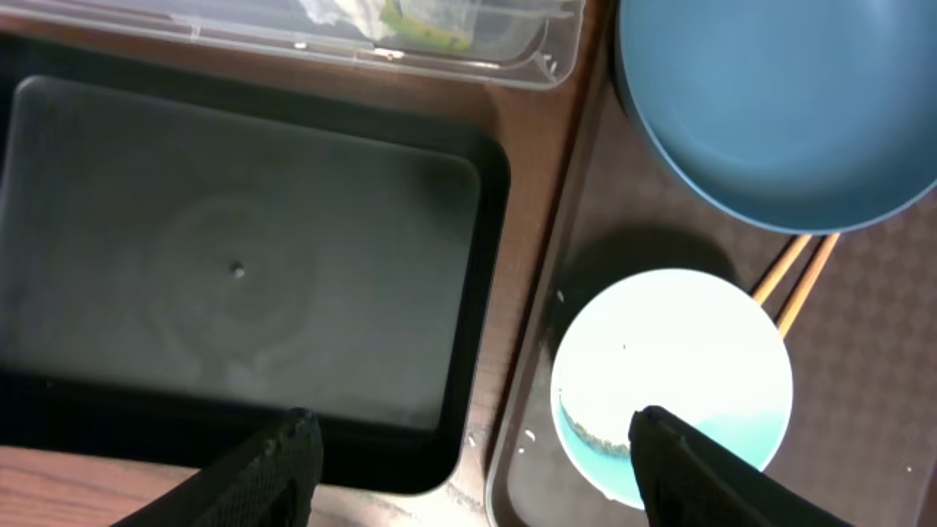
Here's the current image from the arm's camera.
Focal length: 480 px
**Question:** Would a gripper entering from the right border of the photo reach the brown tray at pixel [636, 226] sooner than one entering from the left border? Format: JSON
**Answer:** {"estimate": "yes"}

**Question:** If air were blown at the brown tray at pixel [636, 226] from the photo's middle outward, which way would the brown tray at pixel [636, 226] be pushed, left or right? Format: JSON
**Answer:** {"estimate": "right"}

